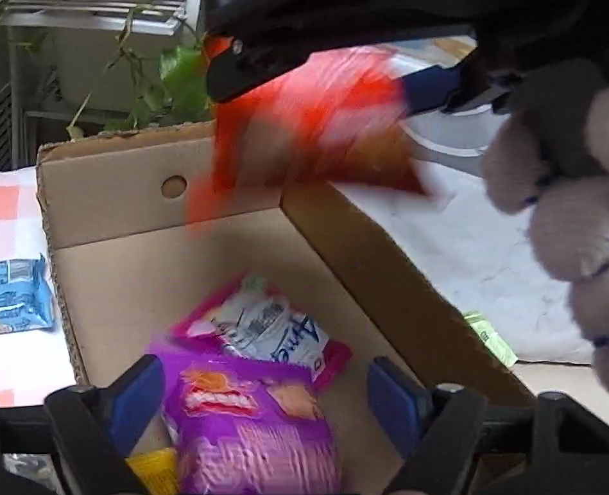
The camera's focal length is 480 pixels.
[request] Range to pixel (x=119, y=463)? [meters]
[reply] 0.068
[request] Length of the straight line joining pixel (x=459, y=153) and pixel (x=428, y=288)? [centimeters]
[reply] 26.9
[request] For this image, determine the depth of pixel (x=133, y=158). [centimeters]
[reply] 29.6
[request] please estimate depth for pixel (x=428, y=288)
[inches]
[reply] 10.7
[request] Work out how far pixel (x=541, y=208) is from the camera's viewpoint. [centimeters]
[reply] 10.3
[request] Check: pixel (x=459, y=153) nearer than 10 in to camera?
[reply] No.
